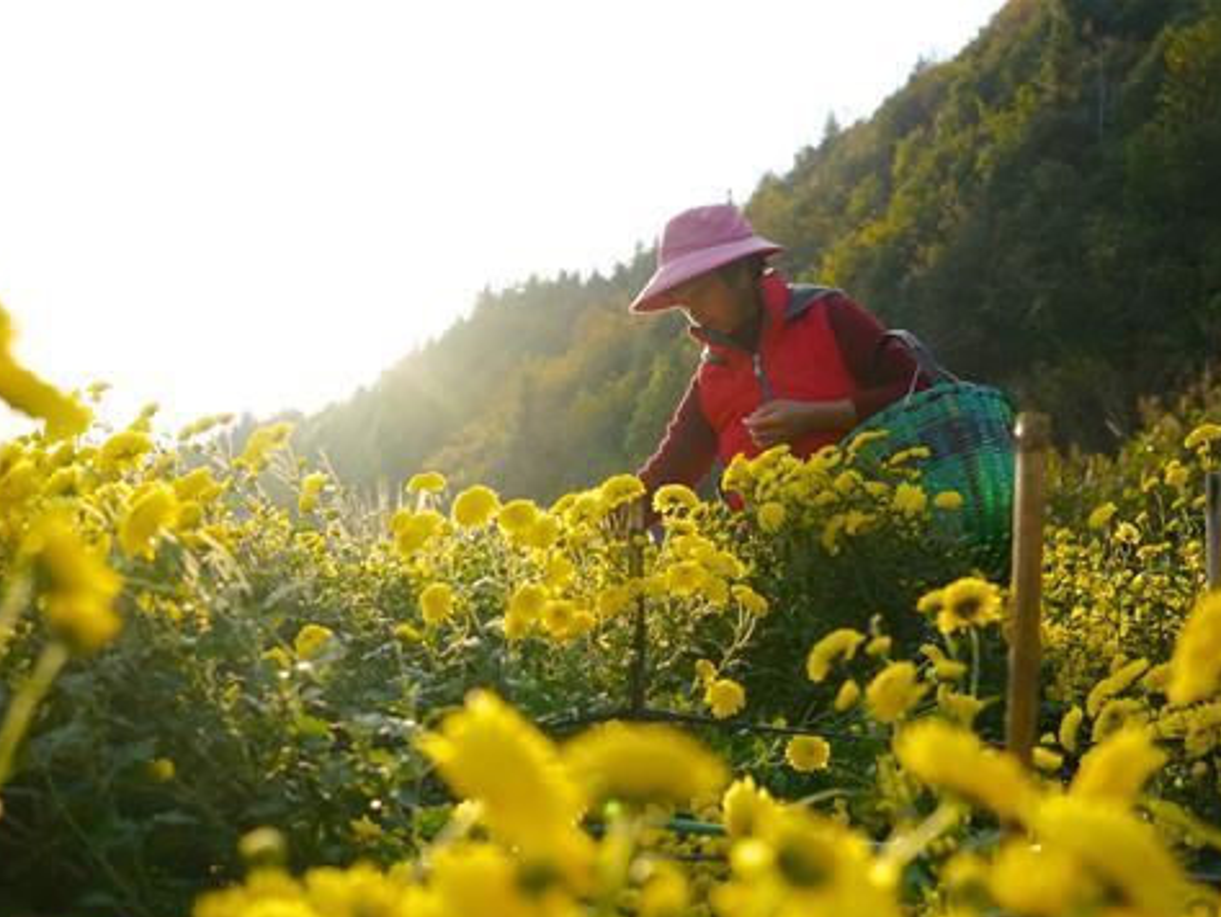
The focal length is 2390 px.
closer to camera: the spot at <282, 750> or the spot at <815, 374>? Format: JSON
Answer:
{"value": "spot at <282, 750>"}
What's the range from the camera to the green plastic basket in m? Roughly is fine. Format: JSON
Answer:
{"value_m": 4.8}
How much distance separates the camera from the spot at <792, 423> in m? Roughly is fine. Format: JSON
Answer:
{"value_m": 5.0}
